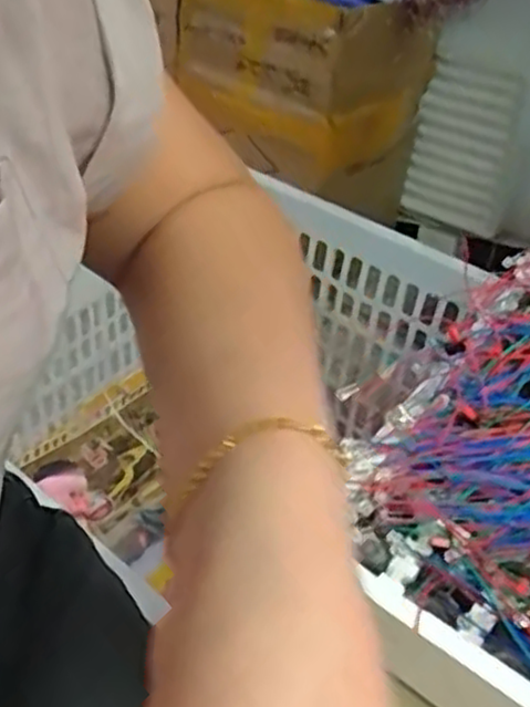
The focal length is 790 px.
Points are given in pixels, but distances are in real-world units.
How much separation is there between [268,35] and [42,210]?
126.6 cm

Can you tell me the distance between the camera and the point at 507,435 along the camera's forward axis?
1.162 ft

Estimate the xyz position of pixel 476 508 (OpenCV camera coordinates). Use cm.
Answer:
(8.4, 6.1, 33.3)

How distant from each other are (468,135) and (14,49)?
4.972 ft

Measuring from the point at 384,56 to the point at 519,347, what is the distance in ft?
3.699

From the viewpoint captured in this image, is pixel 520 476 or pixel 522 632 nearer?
pixel 522 632

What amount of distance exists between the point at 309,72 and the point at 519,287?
39.99 inches

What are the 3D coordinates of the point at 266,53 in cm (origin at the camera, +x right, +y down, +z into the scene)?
(0.2, -55.1, 141.3)

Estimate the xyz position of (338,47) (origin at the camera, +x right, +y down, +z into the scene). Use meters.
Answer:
(0.120, -0.505, 1.278)

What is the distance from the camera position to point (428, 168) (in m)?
1.708

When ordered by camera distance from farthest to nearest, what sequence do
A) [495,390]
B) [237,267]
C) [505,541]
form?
[495,390] → [505,541] → [237,267]

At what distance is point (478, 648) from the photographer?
29.6cm

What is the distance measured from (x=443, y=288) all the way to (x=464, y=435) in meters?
0.723

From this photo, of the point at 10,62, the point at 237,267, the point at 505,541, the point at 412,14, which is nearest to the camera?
the point at 10,62

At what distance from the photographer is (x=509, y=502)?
1.096ft

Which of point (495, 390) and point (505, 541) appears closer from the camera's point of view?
point (505, 541)

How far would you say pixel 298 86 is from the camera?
4.545 ft

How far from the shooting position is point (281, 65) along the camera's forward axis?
138.8 cm

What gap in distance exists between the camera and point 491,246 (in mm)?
1678

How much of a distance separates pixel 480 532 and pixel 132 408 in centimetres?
107.7

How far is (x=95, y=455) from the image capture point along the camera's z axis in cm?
129.9

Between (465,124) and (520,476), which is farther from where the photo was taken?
(465,124)

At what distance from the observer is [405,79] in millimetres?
1403
